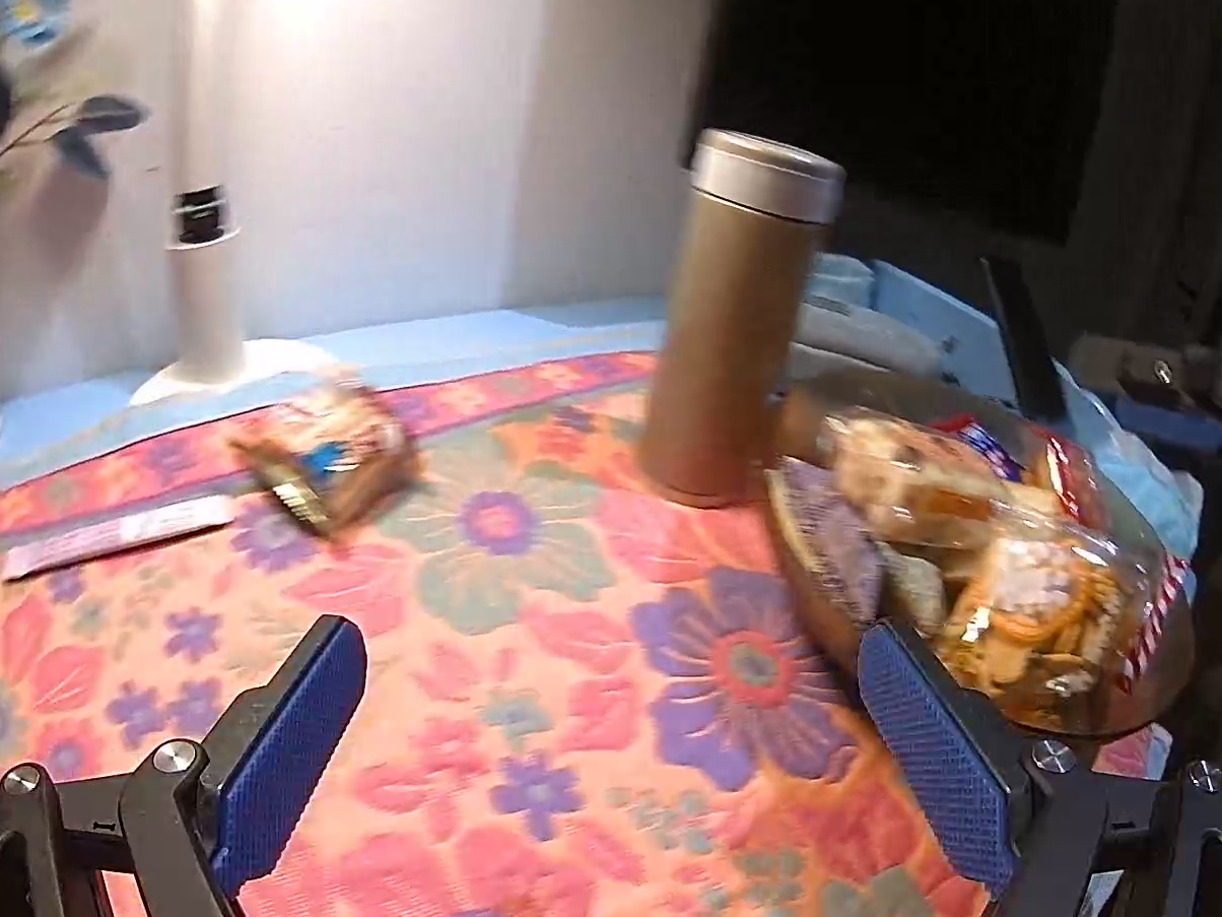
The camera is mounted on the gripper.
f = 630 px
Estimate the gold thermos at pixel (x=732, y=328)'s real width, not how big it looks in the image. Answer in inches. 2.6 inches
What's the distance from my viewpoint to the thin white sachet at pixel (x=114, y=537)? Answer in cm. 24.5 centimetres
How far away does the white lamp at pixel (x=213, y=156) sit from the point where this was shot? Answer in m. 0.302 metres
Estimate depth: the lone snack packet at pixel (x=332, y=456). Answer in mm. 288 millimetres
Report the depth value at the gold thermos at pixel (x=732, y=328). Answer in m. 0.301 metres
